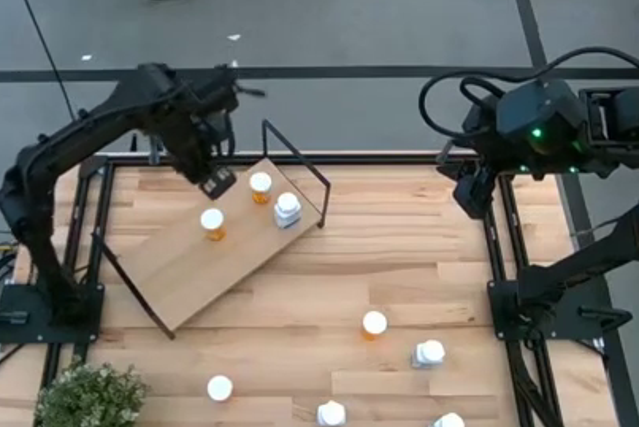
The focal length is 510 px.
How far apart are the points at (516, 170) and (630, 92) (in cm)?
14.3
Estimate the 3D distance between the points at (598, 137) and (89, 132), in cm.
59.9
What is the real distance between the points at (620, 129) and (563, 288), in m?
0.432
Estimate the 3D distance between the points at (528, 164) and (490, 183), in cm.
6.3
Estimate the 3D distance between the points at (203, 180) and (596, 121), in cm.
53.8
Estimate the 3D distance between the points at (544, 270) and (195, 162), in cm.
63.1
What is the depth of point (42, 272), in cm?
82.4
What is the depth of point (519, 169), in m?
0.614
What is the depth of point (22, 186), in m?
0.712
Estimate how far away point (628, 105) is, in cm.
51.3
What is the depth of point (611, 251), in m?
0.750
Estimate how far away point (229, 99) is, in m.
0.757
